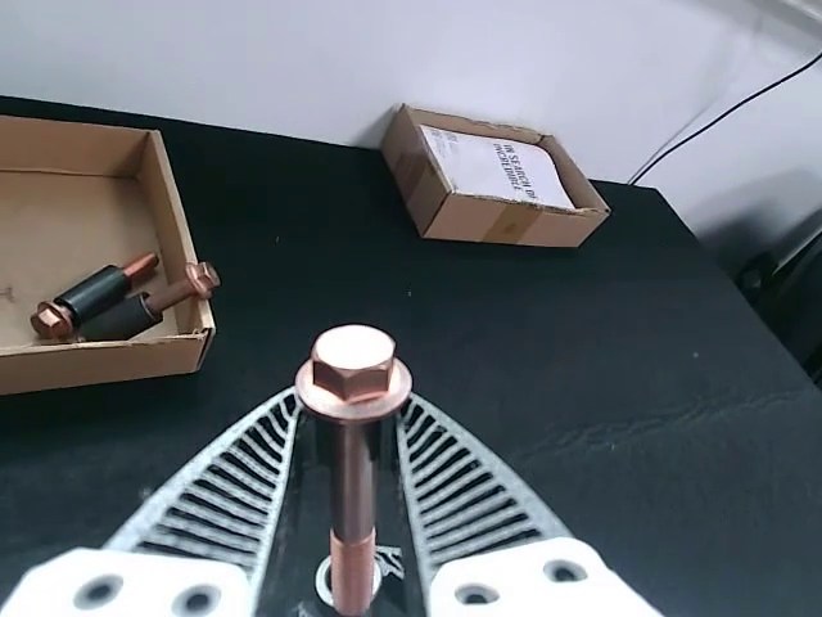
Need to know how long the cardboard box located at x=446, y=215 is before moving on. about 20.1 cm
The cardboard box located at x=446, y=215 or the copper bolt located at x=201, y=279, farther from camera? the cardboard box
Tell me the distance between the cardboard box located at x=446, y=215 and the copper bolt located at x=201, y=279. about 21.8 cm
